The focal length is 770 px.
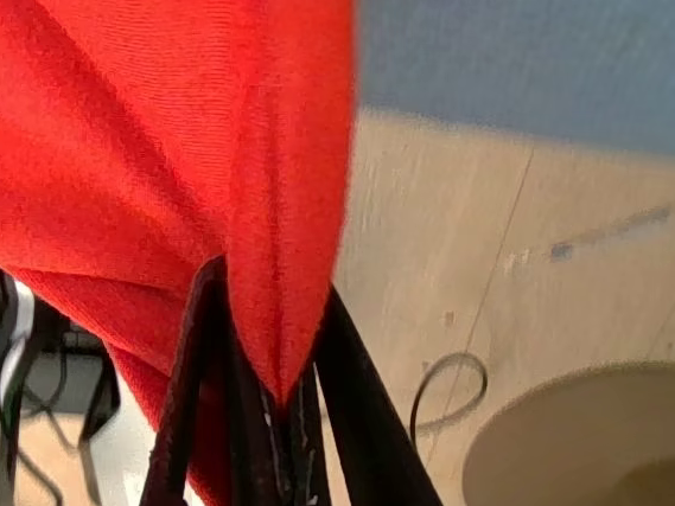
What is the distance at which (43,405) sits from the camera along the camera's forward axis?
0.840 metres

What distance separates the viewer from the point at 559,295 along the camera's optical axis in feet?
2.968

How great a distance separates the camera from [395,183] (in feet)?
2.744

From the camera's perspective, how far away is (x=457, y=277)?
895 millimetres

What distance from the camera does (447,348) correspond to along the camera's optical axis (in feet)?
3.098

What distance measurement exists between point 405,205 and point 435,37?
2.220 feet

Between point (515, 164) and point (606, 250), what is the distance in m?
0.145

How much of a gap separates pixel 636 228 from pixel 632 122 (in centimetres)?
69.3

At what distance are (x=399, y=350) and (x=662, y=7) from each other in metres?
0.801

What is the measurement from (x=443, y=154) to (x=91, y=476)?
0.490 meters

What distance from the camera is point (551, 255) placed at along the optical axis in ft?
2.884

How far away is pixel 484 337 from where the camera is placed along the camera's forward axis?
934mm

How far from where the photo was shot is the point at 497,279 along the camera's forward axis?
2.936ft

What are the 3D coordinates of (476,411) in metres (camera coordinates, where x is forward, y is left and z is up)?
(0.983, -0.165, -0.197)

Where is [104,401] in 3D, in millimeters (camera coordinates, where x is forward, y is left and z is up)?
(757, 240, -154)

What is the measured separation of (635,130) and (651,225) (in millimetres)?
692

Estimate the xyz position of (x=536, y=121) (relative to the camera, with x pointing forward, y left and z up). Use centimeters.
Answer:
(21.4, -5.0, 3.4)

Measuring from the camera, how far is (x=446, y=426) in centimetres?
99.4
